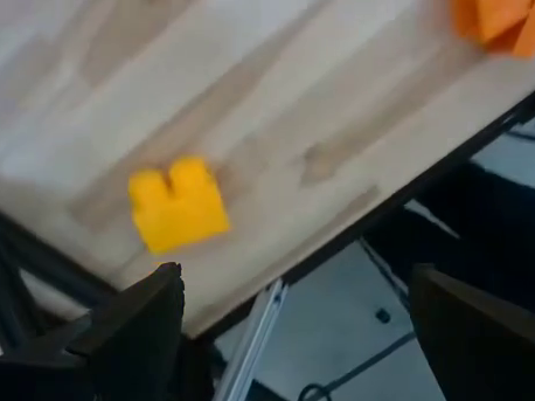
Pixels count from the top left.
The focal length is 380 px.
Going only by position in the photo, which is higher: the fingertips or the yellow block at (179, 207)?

the yellow block at (179, 207)

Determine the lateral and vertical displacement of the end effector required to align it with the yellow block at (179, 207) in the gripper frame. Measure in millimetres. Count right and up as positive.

-71, -33

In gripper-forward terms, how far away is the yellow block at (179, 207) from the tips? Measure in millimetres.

160

